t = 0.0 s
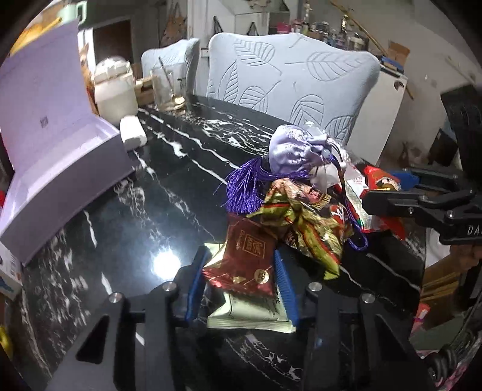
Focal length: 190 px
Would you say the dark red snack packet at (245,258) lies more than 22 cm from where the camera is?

Nope.

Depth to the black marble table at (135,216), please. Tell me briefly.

Depth: 17 cm.

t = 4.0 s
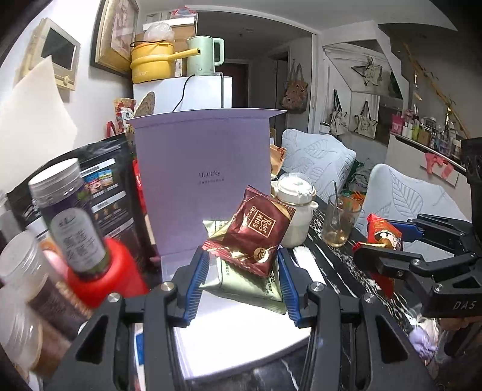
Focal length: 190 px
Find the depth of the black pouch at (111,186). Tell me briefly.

Looks like 23 cm.

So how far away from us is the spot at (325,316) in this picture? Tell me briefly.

Maybe 6 cm.

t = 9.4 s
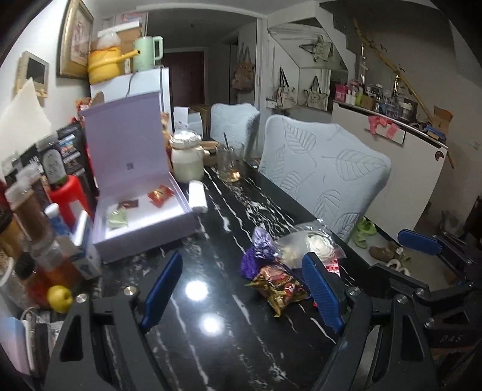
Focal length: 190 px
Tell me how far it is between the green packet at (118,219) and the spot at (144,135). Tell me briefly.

Just about 23 cm.

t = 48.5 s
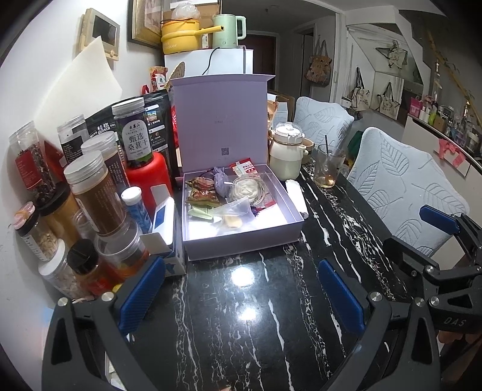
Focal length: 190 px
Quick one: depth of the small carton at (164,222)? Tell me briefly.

28 cm.

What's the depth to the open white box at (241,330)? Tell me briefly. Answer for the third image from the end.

The camera is 24 cm from the open white box at (241,330).

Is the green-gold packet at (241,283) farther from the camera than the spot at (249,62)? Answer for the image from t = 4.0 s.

Nope.

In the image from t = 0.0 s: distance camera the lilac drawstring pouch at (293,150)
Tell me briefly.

16 cm from the camera.

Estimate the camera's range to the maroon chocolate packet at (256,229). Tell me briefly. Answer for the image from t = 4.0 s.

Approximately 11 cm.

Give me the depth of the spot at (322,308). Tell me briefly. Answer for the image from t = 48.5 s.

Its depth is about 25 cm.

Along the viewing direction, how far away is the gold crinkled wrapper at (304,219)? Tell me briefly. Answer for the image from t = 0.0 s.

Roughly 12 cm from the viewpoint.

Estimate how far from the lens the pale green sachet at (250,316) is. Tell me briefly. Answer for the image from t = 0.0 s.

10 cm, roughly.

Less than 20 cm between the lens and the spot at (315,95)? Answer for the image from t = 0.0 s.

Nope.

